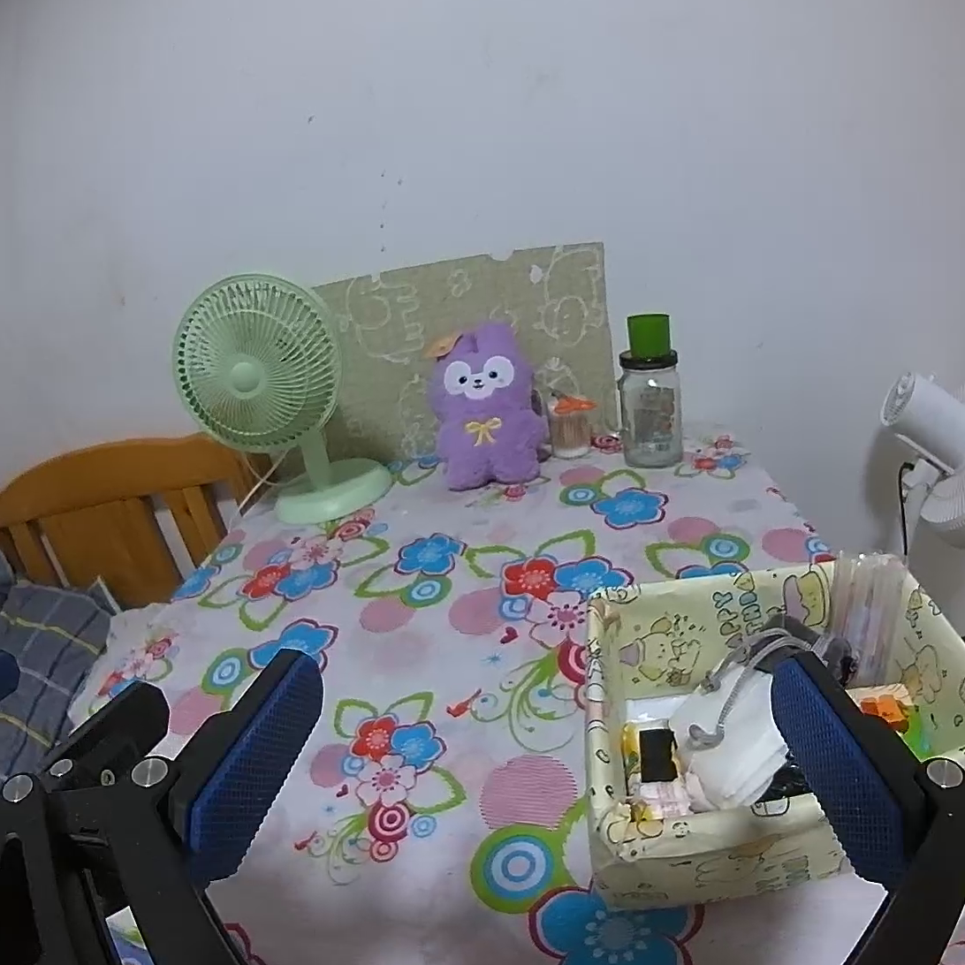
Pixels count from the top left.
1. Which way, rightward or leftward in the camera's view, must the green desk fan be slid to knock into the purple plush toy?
rightward
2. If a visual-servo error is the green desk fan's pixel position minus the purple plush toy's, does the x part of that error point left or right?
left
